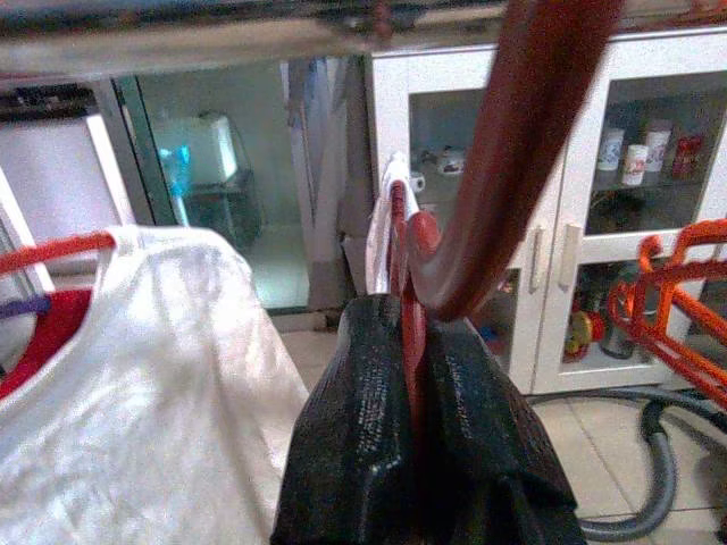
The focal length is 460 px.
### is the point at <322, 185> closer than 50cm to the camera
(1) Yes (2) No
(2) No

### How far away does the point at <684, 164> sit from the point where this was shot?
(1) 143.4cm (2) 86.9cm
(2) 86.9cm

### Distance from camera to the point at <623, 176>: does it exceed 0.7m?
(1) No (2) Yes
(2) Yes

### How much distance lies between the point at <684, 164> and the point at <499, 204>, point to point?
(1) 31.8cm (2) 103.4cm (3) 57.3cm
(2) 103.4cm

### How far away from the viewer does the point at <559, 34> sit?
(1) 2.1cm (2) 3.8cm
(2) 3.8cm

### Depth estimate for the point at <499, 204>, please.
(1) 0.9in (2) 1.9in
(2) 1.9in

